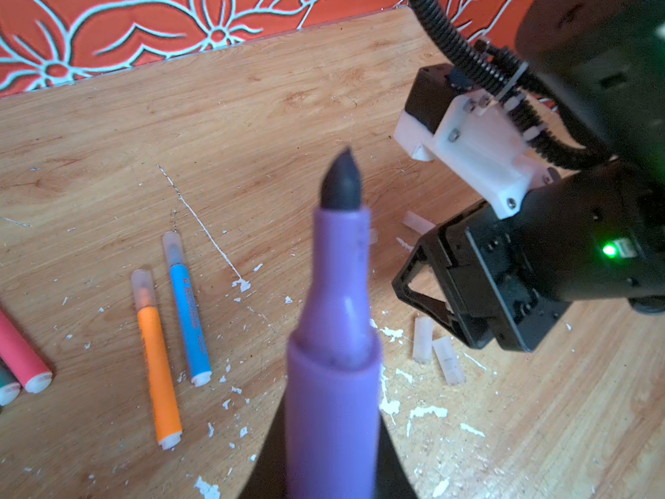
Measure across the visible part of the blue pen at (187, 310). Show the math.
Physical size ≈ 13.5 cm
Edge pixels: (171, 231), (203, 384)
Size in pixels = √((203 - 171)² + (384 - 231)²) = 156 px
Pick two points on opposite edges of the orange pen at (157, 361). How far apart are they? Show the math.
Physical size ≈ 13.5 cm
Edge pixels: (142, 269), (172, 447)
Size in pixels = √((172 - 142)² + (447 - 269)²) = 181 px
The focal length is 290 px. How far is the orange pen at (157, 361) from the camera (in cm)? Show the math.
Distance = focal length × physical size / size in pixels = 290 × 13.5 / 181 = 21.6 cm
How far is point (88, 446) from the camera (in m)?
0.207
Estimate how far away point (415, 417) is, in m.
0.236
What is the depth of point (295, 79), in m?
0.452
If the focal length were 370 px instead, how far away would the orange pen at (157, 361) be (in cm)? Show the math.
Distance = focal length × physical size / size in pixels = 370 × 13.5 / 181 = 27.6 cm
